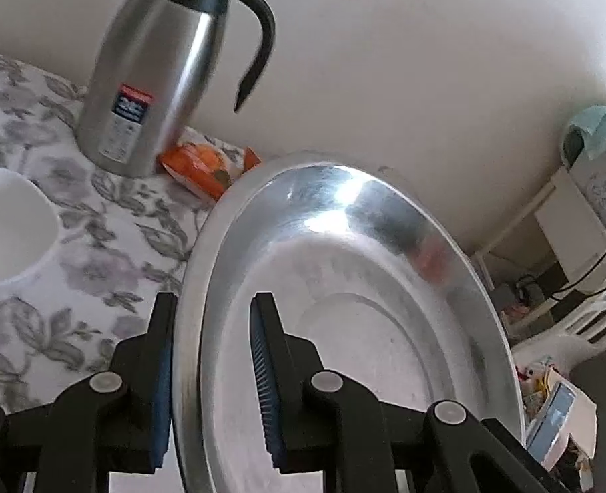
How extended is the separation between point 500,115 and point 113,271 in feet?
2.152

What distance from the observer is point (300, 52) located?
0.522 metres

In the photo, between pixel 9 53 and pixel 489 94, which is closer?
pixel 9 53

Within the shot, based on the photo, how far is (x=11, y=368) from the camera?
248 millimetres

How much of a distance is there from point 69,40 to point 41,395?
46.4cm

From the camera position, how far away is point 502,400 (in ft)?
0.726

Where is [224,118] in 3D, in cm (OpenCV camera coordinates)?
(-11.4, -19.0, 58.1)

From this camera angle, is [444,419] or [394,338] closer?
[444,419]

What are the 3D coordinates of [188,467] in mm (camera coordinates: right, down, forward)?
(-24, 54, 86)

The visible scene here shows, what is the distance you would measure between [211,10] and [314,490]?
0.379 meters

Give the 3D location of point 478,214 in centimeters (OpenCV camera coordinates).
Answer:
(37.7, -5.6, 81.3)

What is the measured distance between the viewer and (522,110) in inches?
25.15

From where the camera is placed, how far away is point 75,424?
2.44 inches

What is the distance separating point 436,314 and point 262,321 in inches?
6.42

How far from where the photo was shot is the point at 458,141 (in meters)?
0.671

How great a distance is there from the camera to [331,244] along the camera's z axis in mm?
208

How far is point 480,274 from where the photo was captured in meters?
0.828

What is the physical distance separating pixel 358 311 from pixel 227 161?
13.55 inches

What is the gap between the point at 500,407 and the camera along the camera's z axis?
0.219 metres

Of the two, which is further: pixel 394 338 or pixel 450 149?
pixel 450 149

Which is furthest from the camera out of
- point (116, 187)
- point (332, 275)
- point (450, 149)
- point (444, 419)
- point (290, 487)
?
point (450, 149)

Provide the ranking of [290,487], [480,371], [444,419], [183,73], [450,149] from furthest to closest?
[450,149], [183,73], [480,371], [290,487], [444,419]

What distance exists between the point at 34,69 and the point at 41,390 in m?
0.438
